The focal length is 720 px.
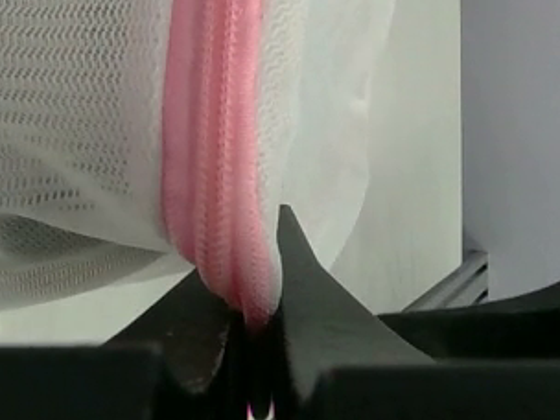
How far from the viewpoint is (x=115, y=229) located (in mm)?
108

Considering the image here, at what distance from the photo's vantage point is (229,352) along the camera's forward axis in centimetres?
8.3

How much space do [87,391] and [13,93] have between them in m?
0.078

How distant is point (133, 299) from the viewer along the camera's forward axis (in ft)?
1.131

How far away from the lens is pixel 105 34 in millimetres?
93

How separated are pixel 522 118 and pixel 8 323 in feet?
1.934

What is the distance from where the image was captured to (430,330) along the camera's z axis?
285mm

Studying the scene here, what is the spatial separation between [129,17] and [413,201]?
1.777 ft

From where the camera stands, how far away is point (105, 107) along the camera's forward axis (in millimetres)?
96

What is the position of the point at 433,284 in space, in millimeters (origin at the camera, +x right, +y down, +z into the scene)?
(140, 67, 675)

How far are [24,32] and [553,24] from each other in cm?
69.2

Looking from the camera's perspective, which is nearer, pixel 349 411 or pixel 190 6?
pixel 349 411

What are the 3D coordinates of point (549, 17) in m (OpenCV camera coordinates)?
(0.266, -0.190, 0.700)

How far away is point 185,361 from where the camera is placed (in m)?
0.076

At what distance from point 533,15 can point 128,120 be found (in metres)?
0.695

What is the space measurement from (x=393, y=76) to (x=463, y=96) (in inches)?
9.02

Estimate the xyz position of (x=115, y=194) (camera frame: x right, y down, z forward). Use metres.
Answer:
(-0.023, -0.002, 0.102)

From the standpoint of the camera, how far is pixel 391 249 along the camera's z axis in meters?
0.583

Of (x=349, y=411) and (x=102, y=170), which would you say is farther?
(x=102, y=170)

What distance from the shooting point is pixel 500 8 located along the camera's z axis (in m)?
0.721
